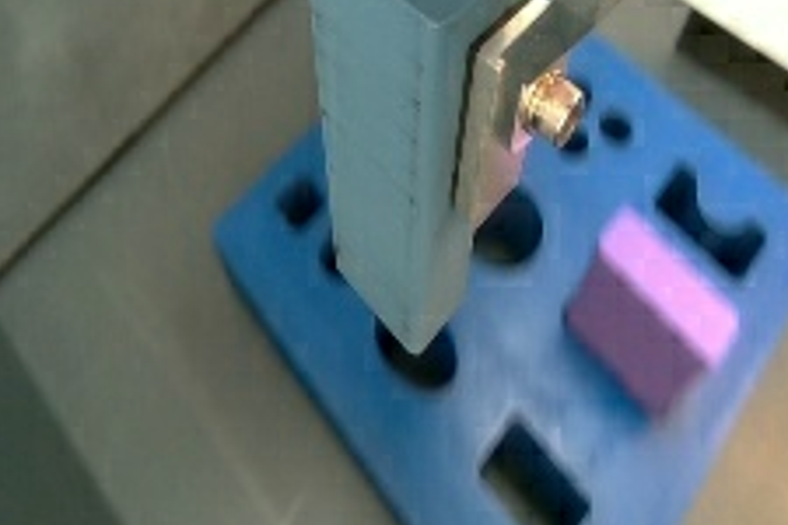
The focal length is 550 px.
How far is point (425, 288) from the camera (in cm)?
16.3
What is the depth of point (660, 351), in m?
0.218
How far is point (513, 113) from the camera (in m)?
0.122
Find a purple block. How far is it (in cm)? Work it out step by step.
Position in the image: (639, 306)
Edge pixels: (600, 357), (692, 265)
Span in pixels = √((692 - 600)² + (357 - 265)²) = 130 px
True span ≈ 5.1 cm
Distance = focal length · true span / span in pixels = 550 · 5.1 / 130 = 21.6 cm
